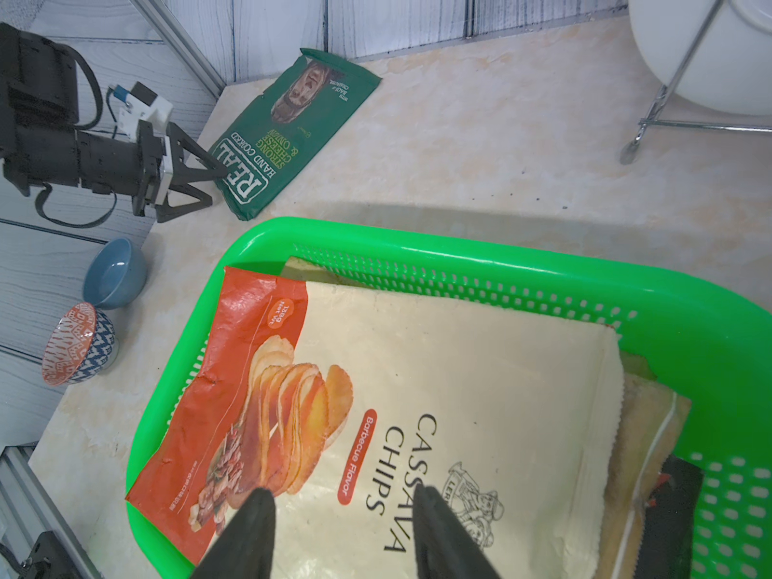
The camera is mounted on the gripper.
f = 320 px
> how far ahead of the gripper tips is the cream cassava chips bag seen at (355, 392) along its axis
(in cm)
9.5
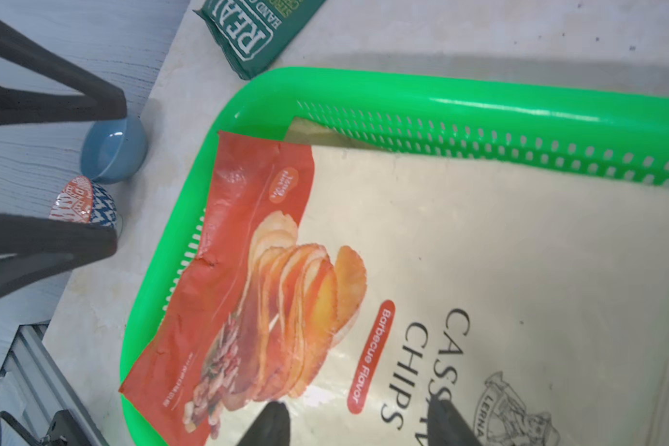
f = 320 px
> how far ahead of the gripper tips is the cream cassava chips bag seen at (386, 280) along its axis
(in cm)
7.0
